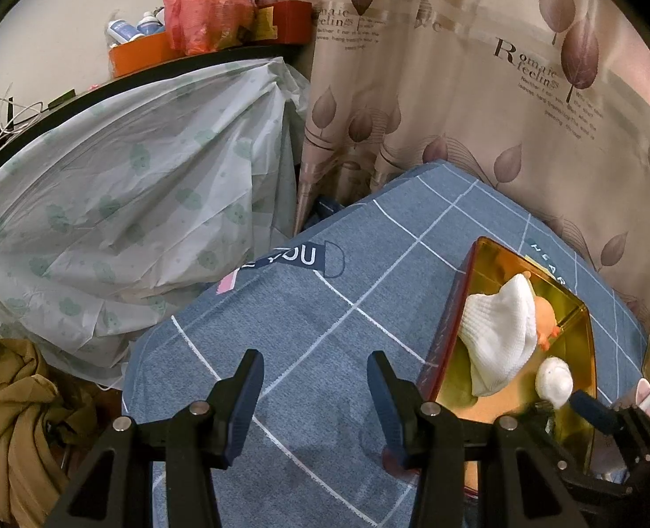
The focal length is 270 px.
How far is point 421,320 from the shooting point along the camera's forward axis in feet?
0.77

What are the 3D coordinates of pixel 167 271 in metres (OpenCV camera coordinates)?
(-0.381, 0.013, 0.579)

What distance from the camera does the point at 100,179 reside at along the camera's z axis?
370 mm

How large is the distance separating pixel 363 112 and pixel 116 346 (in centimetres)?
84.8

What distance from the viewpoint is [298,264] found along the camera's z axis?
0.827ft

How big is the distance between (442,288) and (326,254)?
0.13 meters

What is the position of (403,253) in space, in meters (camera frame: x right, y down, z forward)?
(0.086, -0.012, 0.289)

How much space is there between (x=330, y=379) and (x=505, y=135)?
50.9 cm

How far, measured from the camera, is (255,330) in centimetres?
20.8

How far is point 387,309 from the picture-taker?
0.787 ft

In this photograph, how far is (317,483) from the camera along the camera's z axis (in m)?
0.14

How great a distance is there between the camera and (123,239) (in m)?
0.48

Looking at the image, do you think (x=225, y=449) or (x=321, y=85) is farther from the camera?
(x=321, y=85)

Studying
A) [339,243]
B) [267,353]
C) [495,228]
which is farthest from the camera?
[495,228]

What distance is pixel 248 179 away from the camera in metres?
0.58

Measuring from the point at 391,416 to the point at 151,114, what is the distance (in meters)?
0.58

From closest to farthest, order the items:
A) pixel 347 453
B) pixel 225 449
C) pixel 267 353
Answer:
pixel 225 449
pixel 347 453
pixel 267 353

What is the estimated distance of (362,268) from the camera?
0.875 ft

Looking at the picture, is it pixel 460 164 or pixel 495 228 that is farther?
pixel 460 164

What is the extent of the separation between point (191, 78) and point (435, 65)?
0.46m

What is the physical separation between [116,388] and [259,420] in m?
0.74

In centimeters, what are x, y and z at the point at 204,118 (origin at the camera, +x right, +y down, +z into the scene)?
(-25.1, -31.5, 47.7)

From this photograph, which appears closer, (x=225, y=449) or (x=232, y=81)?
(x=225, y=449)
